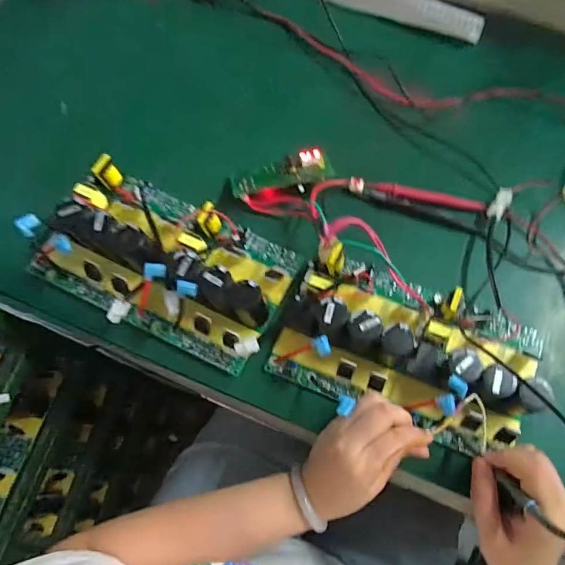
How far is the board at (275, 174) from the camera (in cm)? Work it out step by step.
Edge pixels: (235, 198), (327, 158)
Actual span ≈ 10.6 cm
Span in the image = √((327 - 235)² + (198 - 158)²) = 100 px
Focal length ≈ 400 px
Distance = focal length × actual span / span in the image = 400 × 10.6 / 100 = 42.4 cm
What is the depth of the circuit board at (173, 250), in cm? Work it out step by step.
Edge pixels: (16, 219), (263, 332)
Actual span ≈ 26.4 cm
Span in the image = √((263 - 16)² + (332 - 219)²) = 272 px
Distance = focal length × actual span / span in the image = 400 × 26.4 / 272 = 38.8 cm
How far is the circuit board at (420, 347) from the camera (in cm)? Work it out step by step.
Edge pixels: (288, 301), (545, 410)
Actual span ≈ 25.7 cm
Span in the image = √((545 - 288)² + (410 - 301)²) = 279 px
Distance = focal length × actual span / span in the image = 400 × 25.7 / 279 = 36.8 cm
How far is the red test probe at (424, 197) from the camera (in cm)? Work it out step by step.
Edge pixels: (363, 185), (486, 209)
Actual span ≈ 13.5 cm
Span in the image = √((486 - 363)² + (209 - 185)²) = 125 px
Distance = focal length × actual span / span in the image = 400 × 13.5 / 125 = 43.2 cm
